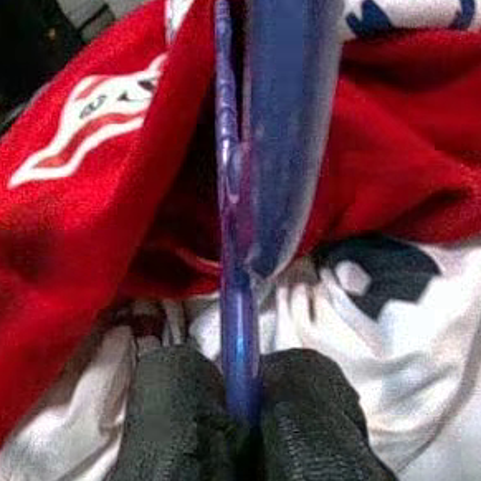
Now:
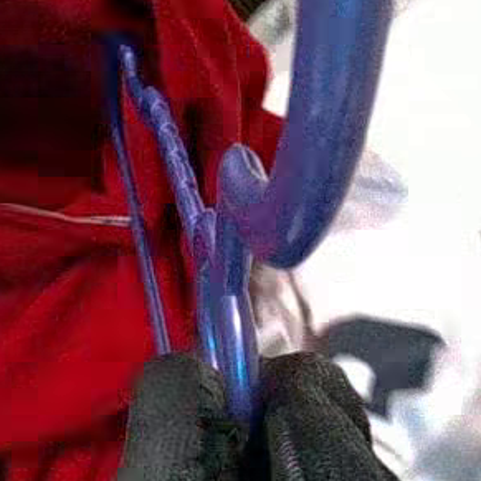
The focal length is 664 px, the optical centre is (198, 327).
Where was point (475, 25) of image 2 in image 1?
out of view
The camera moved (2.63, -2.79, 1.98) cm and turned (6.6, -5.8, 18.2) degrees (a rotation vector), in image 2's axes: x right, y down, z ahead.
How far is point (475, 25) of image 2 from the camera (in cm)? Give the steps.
In image 1: out of view, so can't triangulate
Depth by eye: about 28.8 cm
